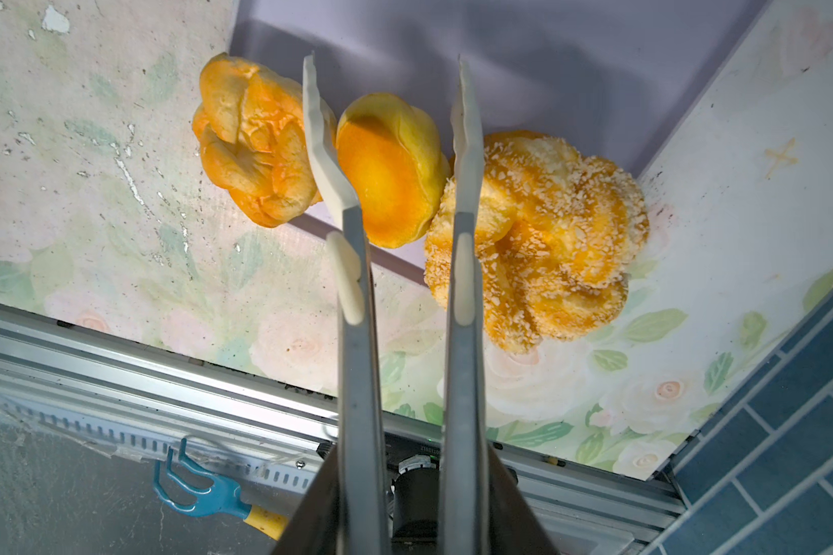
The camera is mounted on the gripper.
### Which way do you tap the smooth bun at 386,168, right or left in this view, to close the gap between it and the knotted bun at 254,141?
left

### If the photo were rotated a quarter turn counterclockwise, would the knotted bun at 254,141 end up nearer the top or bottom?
bottom

